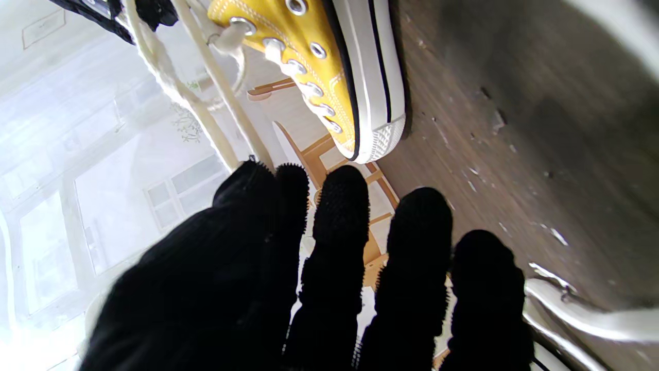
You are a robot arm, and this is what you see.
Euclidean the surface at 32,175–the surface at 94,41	12 inches
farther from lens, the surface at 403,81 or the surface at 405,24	The surface at 403,81
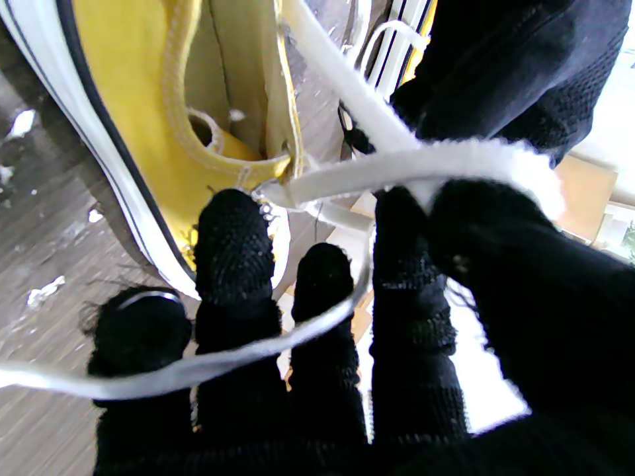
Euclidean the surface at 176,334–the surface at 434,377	3 inches
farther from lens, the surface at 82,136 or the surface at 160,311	The surface at 82,136
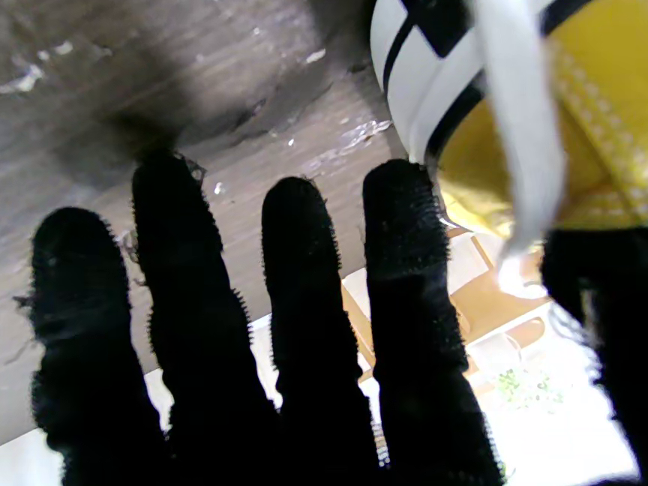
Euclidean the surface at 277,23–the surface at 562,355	17 inches
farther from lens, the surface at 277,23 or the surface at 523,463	The surface at 523,463
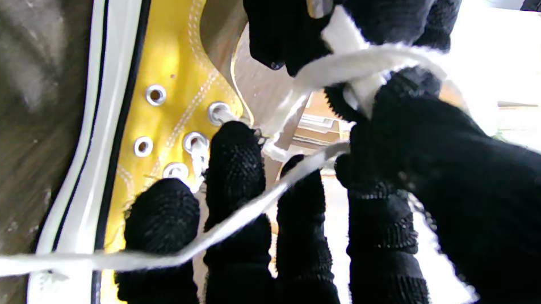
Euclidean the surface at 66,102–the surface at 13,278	3 inches
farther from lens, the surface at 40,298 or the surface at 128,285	The surface at 40,298
